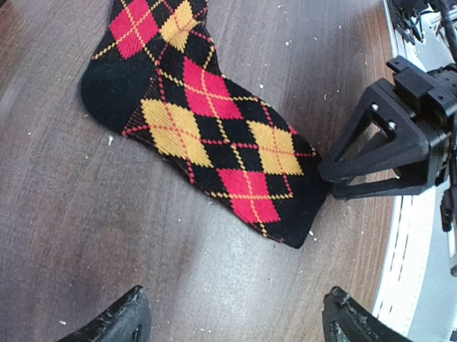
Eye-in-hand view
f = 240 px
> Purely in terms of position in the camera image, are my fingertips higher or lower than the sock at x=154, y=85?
Lower
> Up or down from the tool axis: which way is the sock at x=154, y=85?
Up
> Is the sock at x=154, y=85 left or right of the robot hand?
Left
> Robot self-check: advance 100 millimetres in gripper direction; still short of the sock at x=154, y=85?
No
